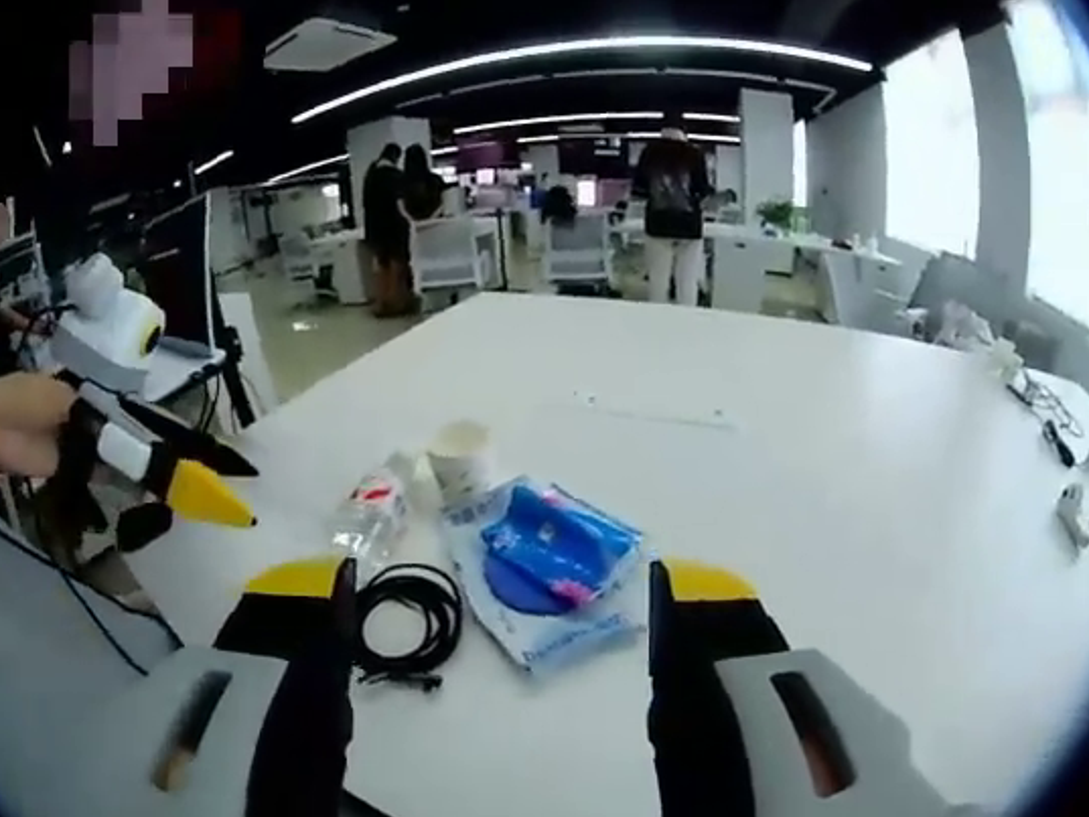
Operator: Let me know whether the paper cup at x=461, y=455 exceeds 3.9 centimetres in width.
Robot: yes
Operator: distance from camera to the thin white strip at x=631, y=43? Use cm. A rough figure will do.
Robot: ~303 centimetres
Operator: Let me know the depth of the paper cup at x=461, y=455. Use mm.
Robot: ~417 millimetres
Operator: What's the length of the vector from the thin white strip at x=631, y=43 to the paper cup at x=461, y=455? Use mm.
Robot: ~4391 millimetres
